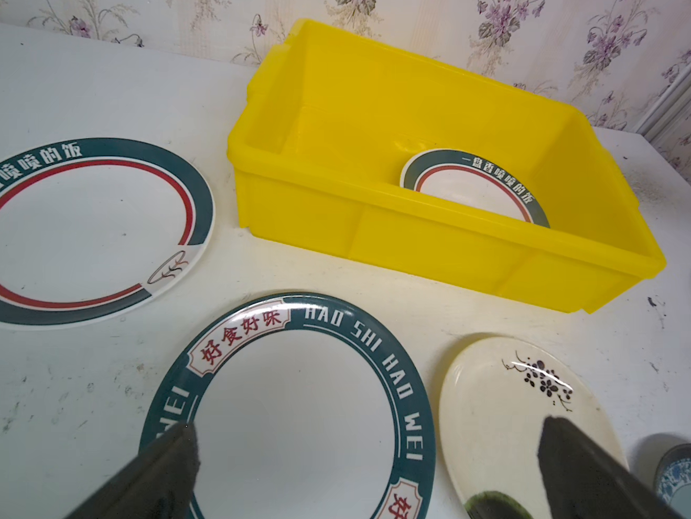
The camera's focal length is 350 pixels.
- the yellow plastic bin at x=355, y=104 depth value: 45 cm
- wrist frame vert delta from the gripper axis to the yellow plastic bin: up by 3 cm
- the lettered teal-rimmed plate at x=456, y=176 depth along approach from fingertips: 34 cm
- the cream plate at x=509, y=385 distance along gripper axis: 15 cm
- left or right from the gripper to the cream plate at x=509, y=385: right
- the lettered teal-rimmed plate at x=456, y=176 left or right of hand: right
